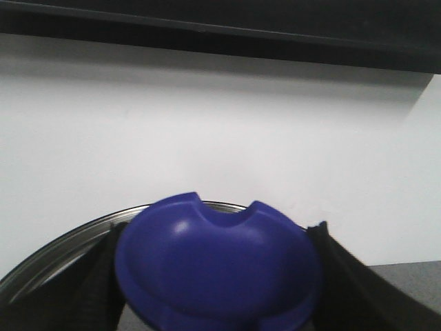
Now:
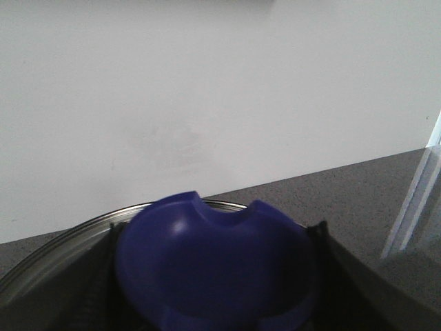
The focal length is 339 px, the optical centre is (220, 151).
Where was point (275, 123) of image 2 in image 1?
[398, 213]
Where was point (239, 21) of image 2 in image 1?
[378, 127]
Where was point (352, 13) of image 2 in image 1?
out of view
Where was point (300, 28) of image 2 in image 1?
[431, 134]
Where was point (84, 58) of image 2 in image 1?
[255, 151]
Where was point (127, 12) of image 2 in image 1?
[293, 120]
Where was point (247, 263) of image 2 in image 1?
moved
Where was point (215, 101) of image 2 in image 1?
[346, 189]
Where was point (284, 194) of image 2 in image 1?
[401, 281]
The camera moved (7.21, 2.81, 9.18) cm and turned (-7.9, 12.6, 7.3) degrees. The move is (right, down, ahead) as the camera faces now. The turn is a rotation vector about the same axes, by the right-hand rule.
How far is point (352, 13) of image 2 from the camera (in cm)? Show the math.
In image 1: out of view, so can't triangulate
Estimated depth ≈ 42.8 cm
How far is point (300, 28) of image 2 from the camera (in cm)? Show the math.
In image 1: (431, 134)
Lens distortion: small
Corrected for the turn = (431, 134) rotated by (7.9, -12.6, -7.3) degrees = (336, 70)
Disparity in y = 70 − 28 = 42 px
Pixels from centre = 70 − 151 = -81 px
Depth = (focal length × move down − pixels from centre × move ahead) / disparity = (339 × 2.81 − (-81) × 9.18) / 42 = (952.59 − (-743.58)) / 42 = 1696.17 / 42 = 40.4 cm
